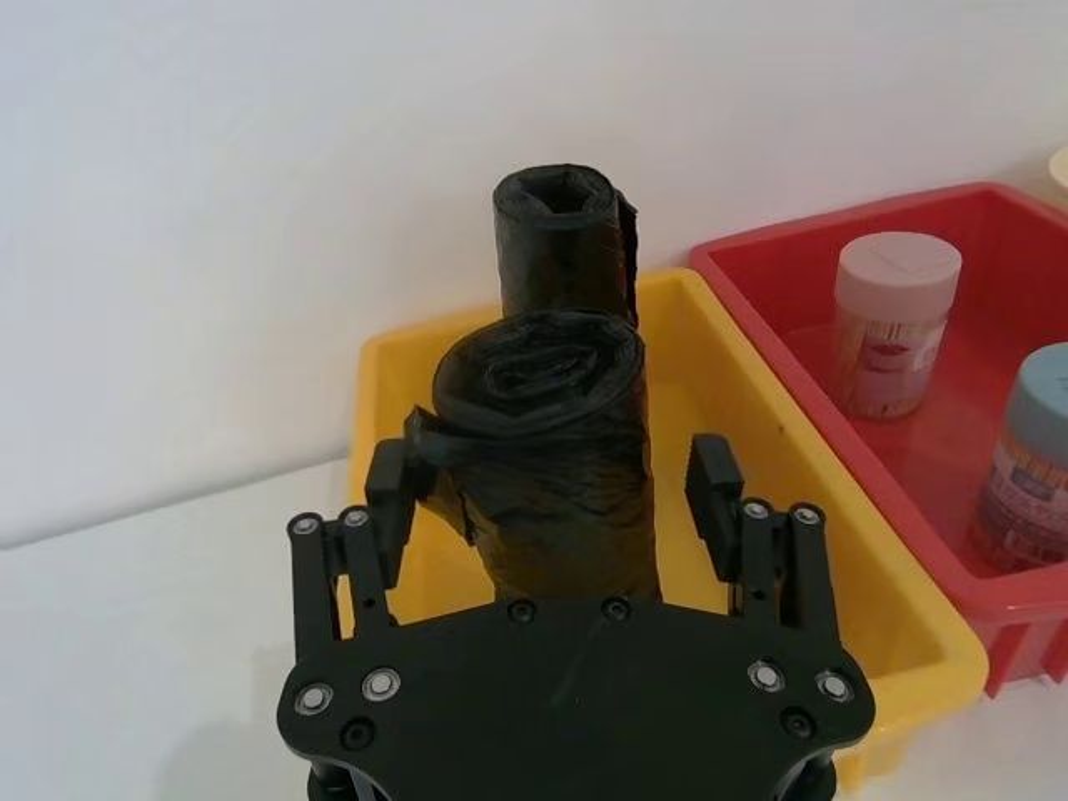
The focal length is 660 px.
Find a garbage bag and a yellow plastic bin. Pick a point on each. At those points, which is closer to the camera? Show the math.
Garbage bag: at (536, 441), depth ≈ 13.3 cm
Yellow plastic bin: at (921, 658), depth ≈ 18.3 cm
Comparison: 13.3 < 18.3
Closer to the camera: garbage bag
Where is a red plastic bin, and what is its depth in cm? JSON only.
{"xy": [921, 466], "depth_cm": 30.9}
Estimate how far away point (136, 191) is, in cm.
26.8
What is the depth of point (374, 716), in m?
0.088
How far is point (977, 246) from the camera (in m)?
0.375
